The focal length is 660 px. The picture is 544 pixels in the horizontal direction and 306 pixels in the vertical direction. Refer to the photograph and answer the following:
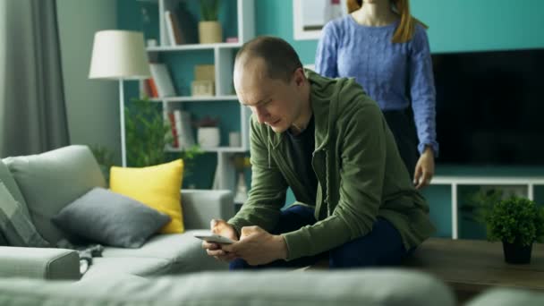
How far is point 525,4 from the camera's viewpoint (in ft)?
13.6

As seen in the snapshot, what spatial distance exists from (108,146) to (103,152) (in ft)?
2.54

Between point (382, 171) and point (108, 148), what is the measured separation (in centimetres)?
347

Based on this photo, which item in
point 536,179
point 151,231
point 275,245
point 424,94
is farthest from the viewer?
point 536,179

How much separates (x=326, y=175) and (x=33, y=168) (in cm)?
146

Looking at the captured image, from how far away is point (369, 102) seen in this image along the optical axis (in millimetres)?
1836

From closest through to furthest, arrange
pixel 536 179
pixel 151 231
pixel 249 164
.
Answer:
1. pixel 151 231
2. pixel 536 179
3. pixel 249 164

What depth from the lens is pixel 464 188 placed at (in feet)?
14.3

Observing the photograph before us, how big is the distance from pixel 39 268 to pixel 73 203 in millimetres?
916

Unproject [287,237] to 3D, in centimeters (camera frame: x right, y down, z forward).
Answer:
(4, 22, 173)

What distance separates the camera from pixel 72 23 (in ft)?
14.7

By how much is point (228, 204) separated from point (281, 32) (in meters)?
1.81

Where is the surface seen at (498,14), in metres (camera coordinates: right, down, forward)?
(1.45, -0.88, 4.20)

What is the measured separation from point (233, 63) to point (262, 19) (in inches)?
15.1

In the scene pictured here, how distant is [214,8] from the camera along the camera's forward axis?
4609 mm

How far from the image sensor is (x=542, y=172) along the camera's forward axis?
4172 mm

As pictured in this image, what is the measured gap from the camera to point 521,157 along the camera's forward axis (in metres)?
4.13

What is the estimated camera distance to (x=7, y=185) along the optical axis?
2564 mm

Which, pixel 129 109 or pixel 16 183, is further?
pixel 129 109

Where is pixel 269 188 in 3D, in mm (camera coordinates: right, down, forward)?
(-7, 110, 2045)

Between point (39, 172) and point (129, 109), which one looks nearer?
point (39, 172)

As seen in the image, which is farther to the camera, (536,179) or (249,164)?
(249,164)

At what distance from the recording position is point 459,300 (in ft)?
5.56
